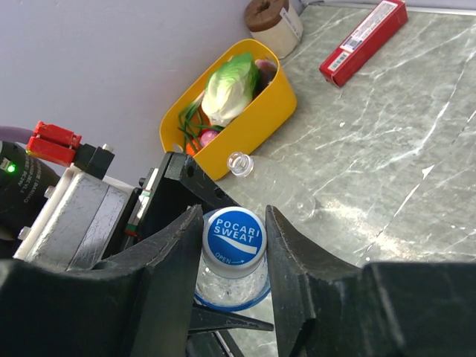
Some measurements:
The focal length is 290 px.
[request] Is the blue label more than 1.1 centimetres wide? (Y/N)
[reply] Y.
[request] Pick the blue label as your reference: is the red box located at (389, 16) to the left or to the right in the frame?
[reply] Right.
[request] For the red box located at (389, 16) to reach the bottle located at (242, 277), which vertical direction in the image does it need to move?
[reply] Down.
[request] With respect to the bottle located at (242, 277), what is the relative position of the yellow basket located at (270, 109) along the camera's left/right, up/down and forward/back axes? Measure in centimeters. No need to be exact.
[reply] 5 centimetres to the right, 18 centimetres up, 45 centimetres forward.
